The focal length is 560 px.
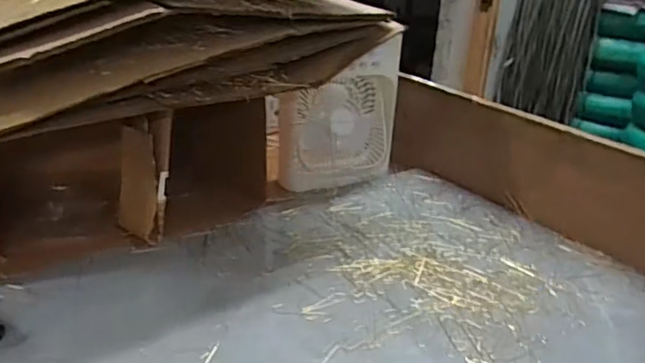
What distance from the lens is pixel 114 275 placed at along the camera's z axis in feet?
2.06

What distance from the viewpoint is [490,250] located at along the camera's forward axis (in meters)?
0.74

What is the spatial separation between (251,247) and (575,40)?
1364 millimetres

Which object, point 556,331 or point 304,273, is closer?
point 556,331

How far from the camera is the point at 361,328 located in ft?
1.86

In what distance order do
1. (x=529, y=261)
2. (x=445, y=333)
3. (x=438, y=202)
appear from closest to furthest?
1. (x=445, y=333)
2. (x=529, y=261)
3. (x=438, y=202)

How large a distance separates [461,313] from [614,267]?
0.820 ft

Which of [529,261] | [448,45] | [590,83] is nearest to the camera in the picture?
[529,261]

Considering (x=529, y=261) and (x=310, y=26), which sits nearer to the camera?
(x=310, y=26)

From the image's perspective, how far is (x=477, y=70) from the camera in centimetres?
175.8

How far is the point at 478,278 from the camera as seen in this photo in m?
0.67

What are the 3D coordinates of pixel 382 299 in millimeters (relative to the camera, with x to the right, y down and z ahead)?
(67, 130, 621)

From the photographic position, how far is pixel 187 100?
0.58m

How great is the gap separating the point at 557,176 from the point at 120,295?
23.46 inches

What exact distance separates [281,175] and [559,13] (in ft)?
3.80

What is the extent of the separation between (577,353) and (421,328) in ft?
0.51

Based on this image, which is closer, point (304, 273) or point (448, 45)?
point (304, 273)

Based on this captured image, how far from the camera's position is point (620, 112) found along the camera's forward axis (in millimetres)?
1538

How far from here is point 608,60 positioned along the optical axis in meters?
1.57

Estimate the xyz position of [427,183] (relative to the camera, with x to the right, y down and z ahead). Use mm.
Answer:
(174, 4, 931)

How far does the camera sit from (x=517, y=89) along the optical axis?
1756mm

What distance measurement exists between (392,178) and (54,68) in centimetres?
56.6

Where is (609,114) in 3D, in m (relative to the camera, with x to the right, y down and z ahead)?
(0.811, -0.189, 1.584)
